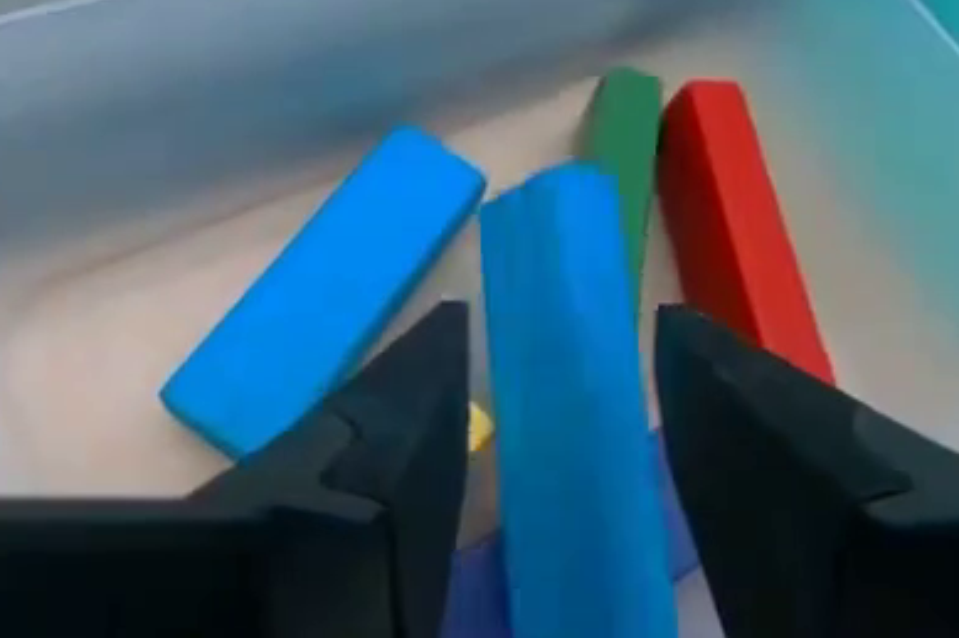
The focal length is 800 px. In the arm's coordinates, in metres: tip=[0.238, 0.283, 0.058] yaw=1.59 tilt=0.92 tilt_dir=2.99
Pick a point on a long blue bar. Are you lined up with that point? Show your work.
Long blue bar: pixel (560, 380)
Going straight down, the gripper lands at: (537, 382)
Gap right in the picture ≈ 0.004 m
Gap up in the picture ≈ 0.000 m
Picture right, in the arm's axes = (cos(yaw), sin(yaw)) = (cos(1.59), sin(1.59)) = (-0.019, 1.000)
Picture up, in the arm's axes = (-sin(yaw), cos(yaw)) = (-1.000, -0.019)
Move = gap right · picture right + gap up · picture up = 0.004 · (-0.019, 1.000) + 0.000 · (-1.000, -0.019) = (0.000, 0.004) m
New position = tip + move = (0.238, 0.283) + (0.000, 0.004) = (0.238, 0.287) m
Length of the move = √(0.000² + 0.004²) = 0.004 m
Lined up (within 0.02 m)? 0.004 < 0.02, so yes
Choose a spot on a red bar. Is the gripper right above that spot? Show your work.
Red bar: pixel (740, 257)
Going straight down, the gripper lands at: (537, 382)
Gap right in the picture ≈ 0.053 m
Gap up in the picture ≈ 0.039 m
Picture right, in the arm's axes = (cos(yaw), sin(yaw)) = (cos(1.59), sin(1.59)) = (-0.019, 1.000)
Picture up, in the arm's axes = (-sin(yaw), cos(yaw)) = (-1.000, -0.019)
Move = gap right · picture right + gap up · picture up = 0.053 · (-0.019, 1.000) + 0.039 · (-1.000, -0.019) = (-0.040, 0.052) m
New position = tip + move = (0.238, 0.283) + (-0.040, 0.052) = (0.198, 0.335) m
Length of the move = √((-0.040)² + 0.052²) = 0.066 m
Lined up (within 0.02 m)? 0.066 ≥ 0.02, so no
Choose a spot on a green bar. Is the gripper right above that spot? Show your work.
Green bar: pixel (622, 131)
Going straight down, the gripper lands at: (537, 382)
Gap right in the picture ≈ 0.029 m
Gap up in the picture ≈ 0.068 m
Picture right, in the arm's axes = (cos(yaw), sin(yaw)) = (cos(1.59), sin(1.59)) = (-0.019, 1.000)
Picture up, in the arm's axes = (-sin(yaw), cos(yaw)) = (-1.000, -0.019)
Move = gap right · picture right + gap up · picture up = 0.029 · (-0.019, 1.000) + 0.068 · (-1.000, -0.019) = (-0.069, 0.028) m
New position = tip + move = (0.238, 0.283) + (-0.069, 0.028) = (0.169, 0.311) m
Length of the move = √((-0.069)² + 0.028²) = 0.074 m
Lined up (within 0.02 m)? 0.074 ≥ 0.02, so no
